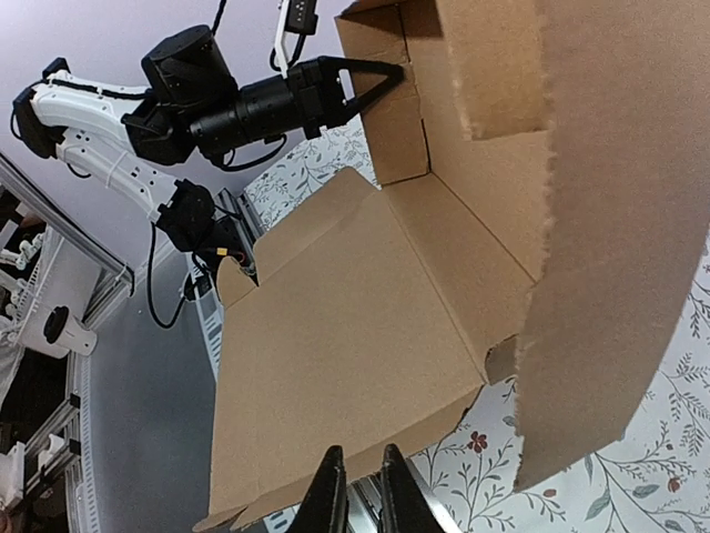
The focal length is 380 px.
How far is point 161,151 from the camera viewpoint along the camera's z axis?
332mm

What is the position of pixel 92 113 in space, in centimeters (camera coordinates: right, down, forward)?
(-29.3, -16.7, 32.6)

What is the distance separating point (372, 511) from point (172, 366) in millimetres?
380

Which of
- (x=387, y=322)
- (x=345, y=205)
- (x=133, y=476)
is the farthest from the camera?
(x=133, y=476)

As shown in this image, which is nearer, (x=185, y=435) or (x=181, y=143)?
(x=181, y=143)

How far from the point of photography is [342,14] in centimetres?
28.0

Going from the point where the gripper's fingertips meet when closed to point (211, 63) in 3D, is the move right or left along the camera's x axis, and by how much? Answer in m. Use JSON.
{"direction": "left", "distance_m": 0.122}

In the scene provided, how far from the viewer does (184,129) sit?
0.32 m

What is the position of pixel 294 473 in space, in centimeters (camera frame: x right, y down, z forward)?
(-4.2, 14.0, 22.6)

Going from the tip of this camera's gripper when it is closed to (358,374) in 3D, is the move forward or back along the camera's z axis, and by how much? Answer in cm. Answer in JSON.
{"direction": "forward", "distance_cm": 16.1}

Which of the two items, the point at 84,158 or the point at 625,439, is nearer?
the point at 625,439

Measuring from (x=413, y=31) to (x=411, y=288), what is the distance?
218mm

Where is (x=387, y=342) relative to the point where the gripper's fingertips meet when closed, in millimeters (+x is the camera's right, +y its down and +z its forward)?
(20, 2, 166)

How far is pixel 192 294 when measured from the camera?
59.9 centimetres

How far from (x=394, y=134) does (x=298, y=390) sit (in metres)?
0.25

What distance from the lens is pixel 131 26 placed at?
0.50 meters

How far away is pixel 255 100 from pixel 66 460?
28.90 inches

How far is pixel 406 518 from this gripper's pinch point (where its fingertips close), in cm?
3.2

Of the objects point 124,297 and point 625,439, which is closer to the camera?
point 625,439

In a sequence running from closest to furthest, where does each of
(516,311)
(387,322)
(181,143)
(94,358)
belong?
(516,311) < (387,322) < (181,143) < (94,358)

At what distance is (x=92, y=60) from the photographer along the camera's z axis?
50.0 cm

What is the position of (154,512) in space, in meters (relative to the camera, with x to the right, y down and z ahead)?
(-0.272, 0.333, 0.383)

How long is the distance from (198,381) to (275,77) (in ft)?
1.32

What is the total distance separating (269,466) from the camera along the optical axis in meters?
0.24

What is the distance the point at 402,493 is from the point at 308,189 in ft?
1.92

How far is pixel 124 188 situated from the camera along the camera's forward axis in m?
0.45

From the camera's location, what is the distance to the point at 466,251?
11.07 inches
